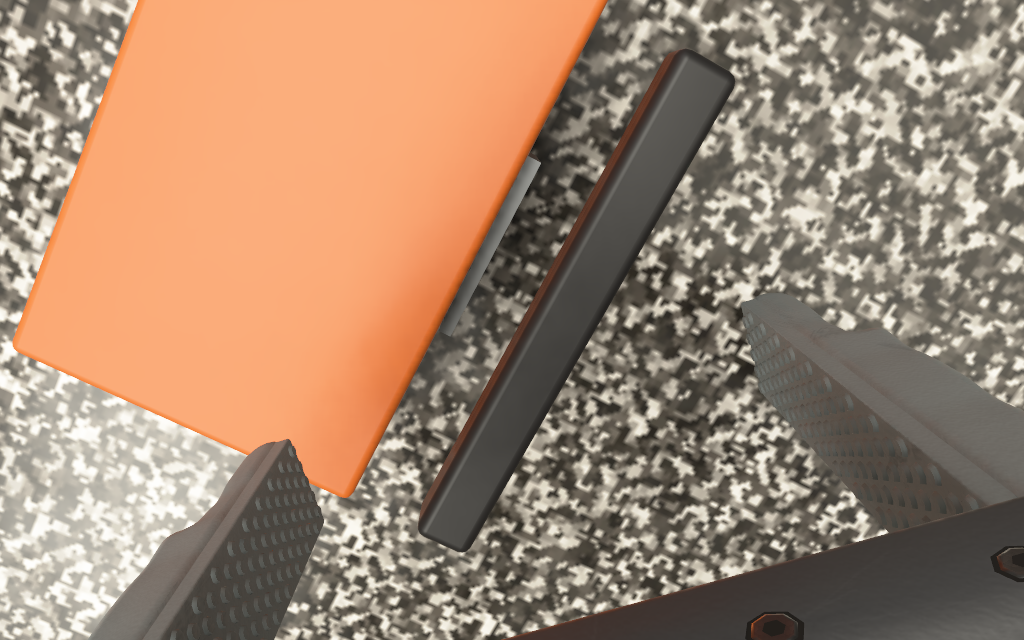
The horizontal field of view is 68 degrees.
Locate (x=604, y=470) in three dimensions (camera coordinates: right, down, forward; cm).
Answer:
(3.9, 6.4, 32.4)

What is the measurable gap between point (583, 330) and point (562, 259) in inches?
0.72

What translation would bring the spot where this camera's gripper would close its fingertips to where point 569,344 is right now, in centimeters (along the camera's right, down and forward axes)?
(1.1, -1.7, 0.6)

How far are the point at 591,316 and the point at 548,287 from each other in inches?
0.50

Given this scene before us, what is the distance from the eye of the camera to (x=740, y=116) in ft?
0.937

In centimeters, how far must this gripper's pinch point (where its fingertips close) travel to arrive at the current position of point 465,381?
13.0

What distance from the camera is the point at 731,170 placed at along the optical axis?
0.291 meters

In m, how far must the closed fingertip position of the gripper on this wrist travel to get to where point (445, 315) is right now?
0.063

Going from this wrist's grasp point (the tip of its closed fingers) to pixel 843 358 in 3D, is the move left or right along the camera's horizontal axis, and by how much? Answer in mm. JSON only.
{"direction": "right", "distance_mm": 54}

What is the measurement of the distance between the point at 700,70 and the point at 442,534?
0.132m

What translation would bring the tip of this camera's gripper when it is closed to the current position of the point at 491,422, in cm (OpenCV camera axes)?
(-0.8, 0.3, 1.1)

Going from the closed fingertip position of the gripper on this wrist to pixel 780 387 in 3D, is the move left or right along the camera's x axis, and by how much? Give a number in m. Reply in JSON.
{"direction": "right", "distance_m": 0.054}

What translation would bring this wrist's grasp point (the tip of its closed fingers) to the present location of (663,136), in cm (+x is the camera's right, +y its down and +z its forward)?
(3.2, -6.5, -0.7)

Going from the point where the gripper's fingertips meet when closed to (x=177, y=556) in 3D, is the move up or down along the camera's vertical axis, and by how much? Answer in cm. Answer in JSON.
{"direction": "down", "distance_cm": 2.0}

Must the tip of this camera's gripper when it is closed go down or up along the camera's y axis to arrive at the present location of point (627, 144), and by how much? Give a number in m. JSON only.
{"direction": "up", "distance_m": 0.064}

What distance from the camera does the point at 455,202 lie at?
215mm

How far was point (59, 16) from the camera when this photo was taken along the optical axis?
0.273 m

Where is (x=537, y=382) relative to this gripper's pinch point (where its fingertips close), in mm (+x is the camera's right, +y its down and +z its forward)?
(3, -7, 8)

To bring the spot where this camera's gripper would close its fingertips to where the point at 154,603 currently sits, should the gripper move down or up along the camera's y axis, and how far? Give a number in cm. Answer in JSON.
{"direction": "down", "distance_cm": 2.3}

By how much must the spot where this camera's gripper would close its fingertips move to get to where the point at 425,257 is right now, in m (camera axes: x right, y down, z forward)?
(-0.028, -0.041, 0.035)
